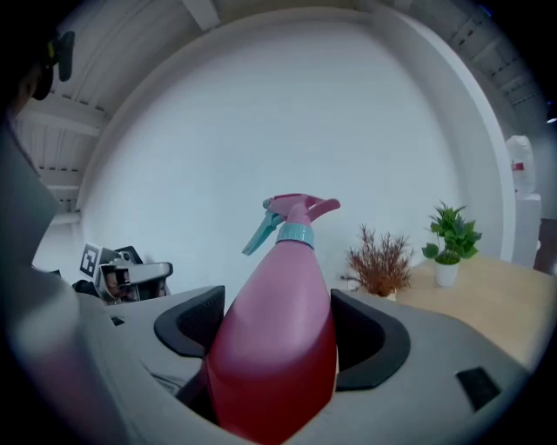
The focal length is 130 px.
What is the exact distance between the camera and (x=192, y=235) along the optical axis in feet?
2.739

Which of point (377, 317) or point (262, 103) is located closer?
point (377, 317)

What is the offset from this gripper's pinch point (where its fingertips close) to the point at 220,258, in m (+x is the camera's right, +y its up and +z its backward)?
(-0.373, -0.193, -0.707)

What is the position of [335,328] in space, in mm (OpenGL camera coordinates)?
(45, -84, -81)

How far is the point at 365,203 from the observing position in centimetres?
63.9

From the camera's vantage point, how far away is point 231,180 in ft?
2.448

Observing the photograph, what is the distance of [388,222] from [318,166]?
0.520m

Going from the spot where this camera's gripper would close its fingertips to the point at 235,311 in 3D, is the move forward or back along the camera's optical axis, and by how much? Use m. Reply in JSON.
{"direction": "back", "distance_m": 0.024}

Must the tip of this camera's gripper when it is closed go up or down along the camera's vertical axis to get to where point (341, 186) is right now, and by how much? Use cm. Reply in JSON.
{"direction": "up", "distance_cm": 24.2}

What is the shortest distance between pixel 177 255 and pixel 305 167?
111.9 centimetres

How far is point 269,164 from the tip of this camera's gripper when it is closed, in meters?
0.700

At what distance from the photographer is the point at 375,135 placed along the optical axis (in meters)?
0.595

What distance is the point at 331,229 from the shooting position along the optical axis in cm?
67.4

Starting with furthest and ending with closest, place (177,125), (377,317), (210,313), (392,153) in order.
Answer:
(177,125)
(392,153)
(210,313)
(377,317)

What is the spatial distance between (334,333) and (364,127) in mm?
958

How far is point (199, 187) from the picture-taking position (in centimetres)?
78.7

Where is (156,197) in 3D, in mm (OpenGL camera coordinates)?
(-1035, 204, -870)

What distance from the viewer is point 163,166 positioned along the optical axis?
82.8 cm

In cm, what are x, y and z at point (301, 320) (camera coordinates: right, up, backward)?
(1.5, -6.4, -7.3)

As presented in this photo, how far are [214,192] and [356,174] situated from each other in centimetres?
84.6

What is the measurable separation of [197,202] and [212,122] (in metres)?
0.571

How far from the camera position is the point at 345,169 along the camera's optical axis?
641 mm

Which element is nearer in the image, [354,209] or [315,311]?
[315,311]

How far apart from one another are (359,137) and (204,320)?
36.75 inches

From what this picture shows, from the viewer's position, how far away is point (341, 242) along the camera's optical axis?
0.670m

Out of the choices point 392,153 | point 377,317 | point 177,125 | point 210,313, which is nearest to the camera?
point 377,317
